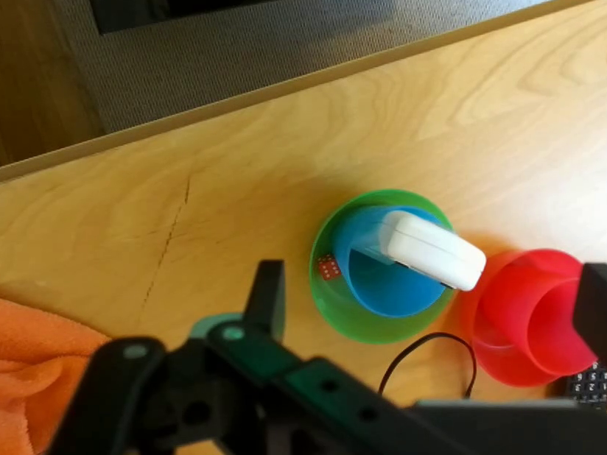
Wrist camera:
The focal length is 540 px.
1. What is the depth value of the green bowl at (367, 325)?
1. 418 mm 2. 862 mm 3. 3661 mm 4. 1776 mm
1
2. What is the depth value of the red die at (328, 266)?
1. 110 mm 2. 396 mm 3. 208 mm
2
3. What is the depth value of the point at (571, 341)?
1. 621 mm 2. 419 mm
2
